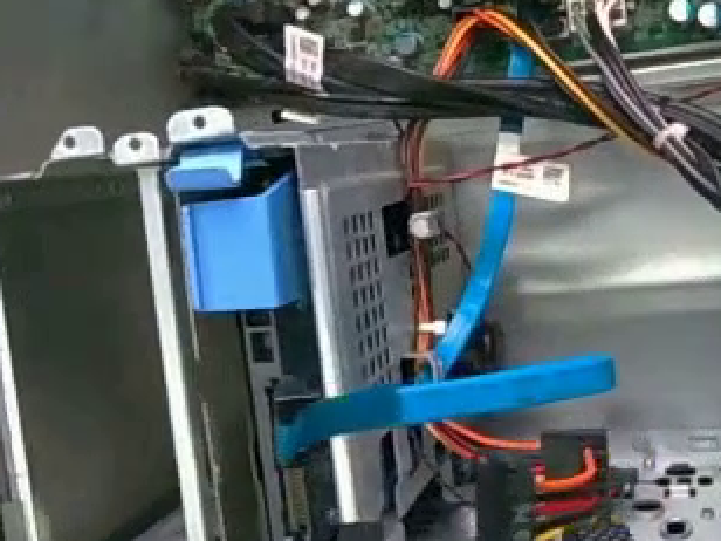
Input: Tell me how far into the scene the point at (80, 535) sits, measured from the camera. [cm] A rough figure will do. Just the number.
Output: 27
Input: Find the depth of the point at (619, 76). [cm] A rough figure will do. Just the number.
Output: 27
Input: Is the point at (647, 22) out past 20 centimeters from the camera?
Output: Yes.
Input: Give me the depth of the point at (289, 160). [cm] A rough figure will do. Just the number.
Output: 23
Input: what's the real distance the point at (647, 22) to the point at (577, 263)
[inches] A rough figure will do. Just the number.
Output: 4
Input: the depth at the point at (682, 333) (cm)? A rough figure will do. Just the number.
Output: 34
